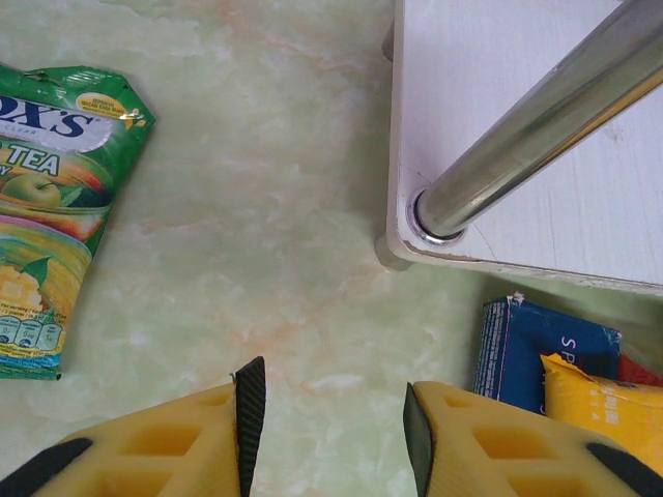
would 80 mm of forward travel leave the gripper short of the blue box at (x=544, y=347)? yes
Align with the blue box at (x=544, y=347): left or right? right
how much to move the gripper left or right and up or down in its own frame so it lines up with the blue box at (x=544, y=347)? right 114 mm, down 84 mm
